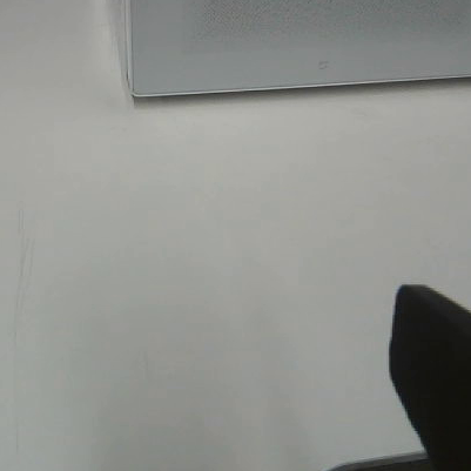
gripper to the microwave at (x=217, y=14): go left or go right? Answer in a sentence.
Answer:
Relative to my fingers, the microwave at (x=217, y=14) is on my right.
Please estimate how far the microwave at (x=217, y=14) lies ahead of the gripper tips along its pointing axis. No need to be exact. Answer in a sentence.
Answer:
The forward offset of the microwave at (x=217, y=14) from the gripper's fingertips along the tool axis is 15 inches.
